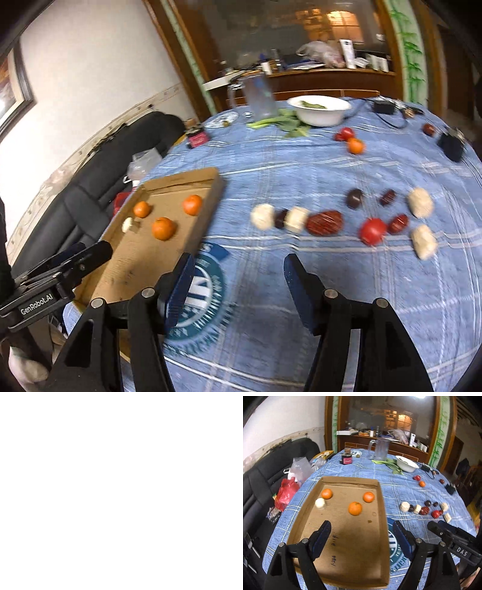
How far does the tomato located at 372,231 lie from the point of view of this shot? 15.1cm
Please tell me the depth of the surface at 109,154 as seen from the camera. 96.0cm
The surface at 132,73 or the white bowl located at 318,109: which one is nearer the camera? The white bowl located at 318,109
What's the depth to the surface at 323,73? 66.1cm
